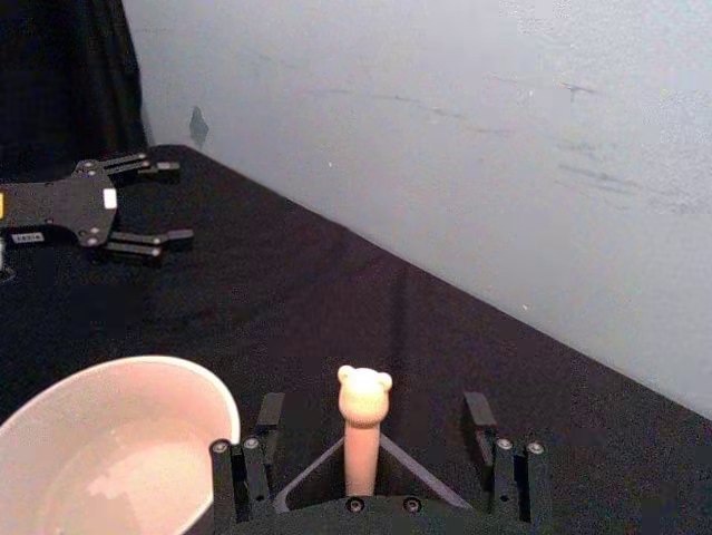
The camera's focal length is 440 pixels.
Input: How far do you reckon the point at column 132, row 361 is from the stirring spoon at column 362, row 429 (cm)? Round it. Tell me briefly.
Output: The distance is about 19 cm.
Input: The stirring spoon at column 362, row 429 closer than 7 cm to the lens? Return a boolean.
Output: False
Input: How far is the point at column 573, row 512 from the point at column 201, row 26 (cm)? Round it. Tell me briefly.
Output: Close to 73 cm.
